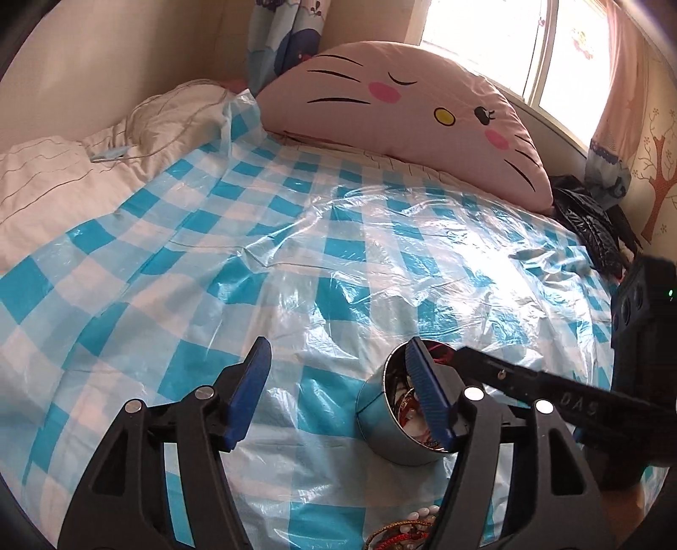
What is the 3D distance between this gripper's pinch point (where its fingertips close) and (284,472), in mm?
101

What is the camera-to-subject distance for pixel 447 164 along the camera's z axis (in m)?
0.706

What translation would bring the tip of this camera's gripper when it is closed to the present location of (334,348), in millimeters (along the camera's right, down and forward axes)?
(-2, 29, 90)

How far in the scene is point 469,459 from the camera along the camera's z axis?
0.154ft

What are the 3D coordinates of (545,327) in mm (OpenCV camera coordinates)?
(292, 72, 273)

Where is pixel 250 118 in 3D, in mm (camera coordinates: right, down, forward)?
(-207, -380, 522)

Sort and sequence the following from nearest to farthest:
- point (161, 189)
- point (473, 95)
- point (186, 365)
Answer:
point (186, 365)
point (161, 189)
point (473, 95)

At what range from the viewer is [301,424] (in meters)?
0.164

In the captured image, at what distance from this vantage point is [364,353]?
22.5 centimetres

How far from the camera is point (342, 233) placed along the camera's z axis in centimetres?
39.0

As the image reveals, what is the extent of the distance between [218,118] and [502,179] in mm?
834

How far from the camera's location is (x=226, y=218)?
350mm

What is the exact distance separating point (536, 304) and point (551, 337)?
0.065m

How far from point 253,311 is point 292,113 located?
644 mm

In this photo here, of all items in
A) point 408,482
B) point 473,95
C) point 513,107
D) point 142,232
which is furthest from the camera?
point 513,107

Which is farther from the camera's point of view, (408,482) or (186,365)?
(186,365)

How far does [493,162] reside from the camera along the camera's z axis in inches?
26.10

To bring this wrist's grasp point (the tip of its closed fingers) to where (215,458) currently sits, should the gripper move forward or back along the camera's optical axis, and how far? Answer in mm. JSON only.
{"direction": "back", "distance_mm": 82}

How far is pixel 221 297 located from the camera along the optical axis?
23.6cm

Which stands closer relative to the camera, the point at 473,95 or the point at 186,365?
the point at 186,365

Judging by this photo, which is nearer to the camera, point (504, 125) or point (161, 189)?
point (161, 189)

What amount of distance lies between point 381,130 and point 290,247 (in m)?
0.565

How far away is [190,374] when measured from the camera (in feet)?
0.566

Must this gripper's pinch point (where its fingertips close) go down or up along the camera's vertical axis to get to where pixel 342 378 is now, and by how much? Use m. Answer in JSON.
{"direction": "down", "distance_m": 0.050}

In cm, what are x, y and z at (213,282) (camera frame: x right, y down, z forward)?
(-12.2, 0.7, 23.9)

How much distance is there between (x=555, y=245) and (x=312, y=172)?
27.48 inches

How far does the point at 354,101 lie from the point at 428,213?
403mm
